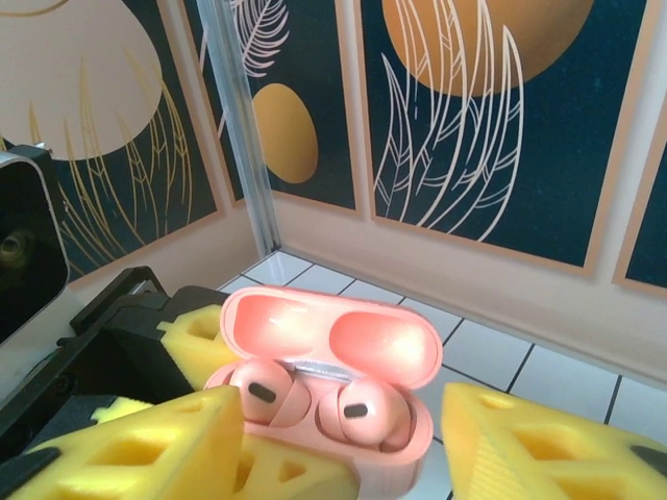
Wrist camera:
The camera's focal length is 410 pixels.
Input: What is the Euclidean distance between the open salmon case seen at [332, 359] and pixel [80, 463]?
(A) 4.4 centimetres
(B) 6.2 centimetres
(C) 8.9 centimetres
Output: B
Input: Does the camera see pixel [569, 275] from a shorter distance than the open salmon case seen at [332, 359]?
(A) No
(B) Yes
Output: A
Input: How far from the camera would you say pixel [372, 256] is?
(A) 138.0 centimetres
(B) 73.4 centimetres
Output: B
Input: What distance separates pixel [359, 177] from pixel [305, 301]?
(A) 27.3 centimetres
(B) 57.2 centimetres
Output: B
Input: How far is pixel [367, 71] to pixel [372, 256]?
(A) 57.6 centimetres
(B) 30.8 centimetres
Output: B
